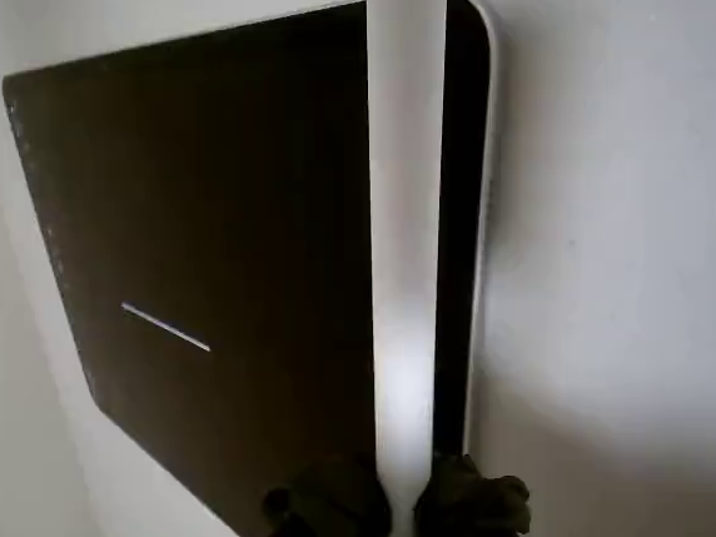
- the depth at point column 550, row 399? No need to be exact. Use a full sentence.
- Along the camera's viewing axis, point column 550, row 399 is 3 inches out.
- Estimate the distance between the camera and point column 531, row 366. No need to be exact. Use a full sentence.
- The scene depth at point column 531, row 366 is 3 inches.
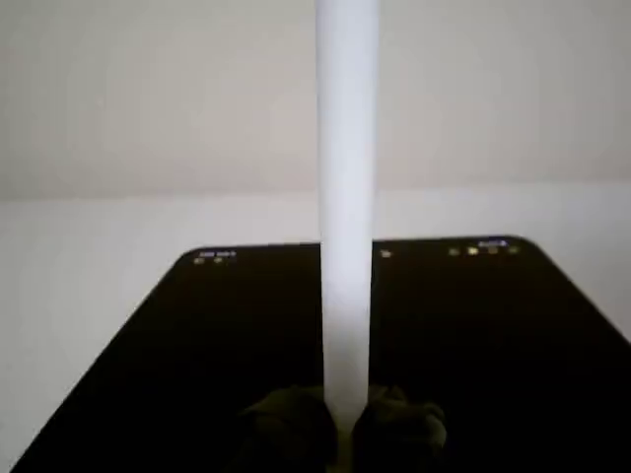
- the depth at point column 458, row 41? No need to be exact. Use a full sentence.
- Along the camera's viewing axis, point column 458, row 41 is 11 inches out.
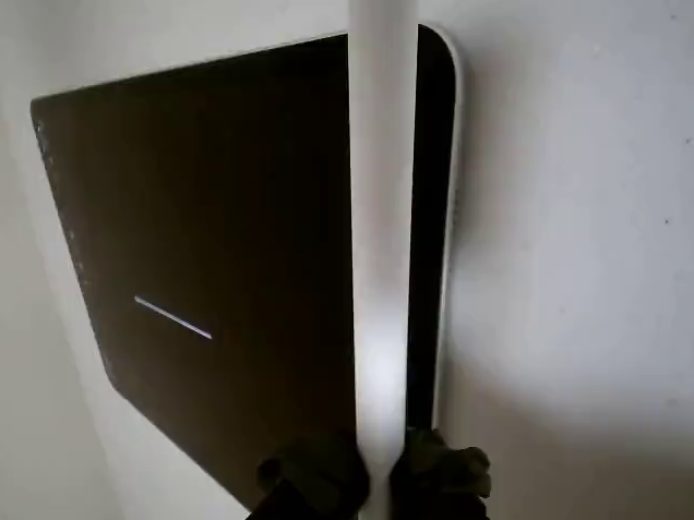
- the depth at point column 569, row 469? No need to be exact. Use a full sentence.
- Along the camera's viewing axis, point column 569, row 469 is 3 inches out.
